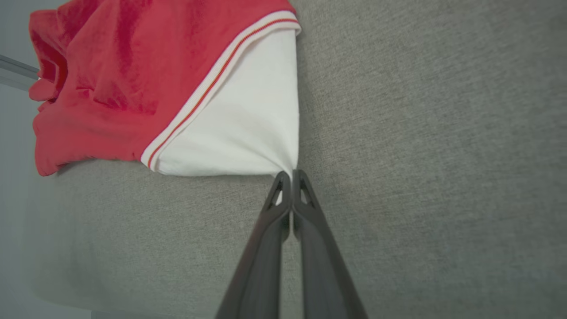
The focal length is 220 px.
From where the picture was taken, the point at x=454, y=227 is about 3.9 inches away.
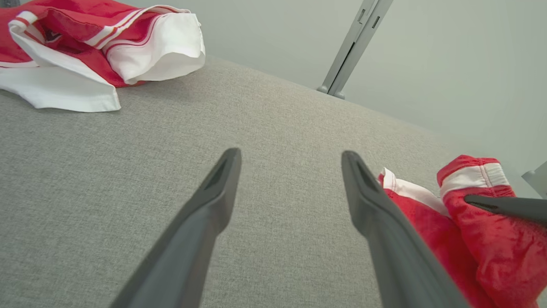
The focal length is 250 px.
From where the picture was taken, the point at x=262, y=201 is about 10.0 inches away.
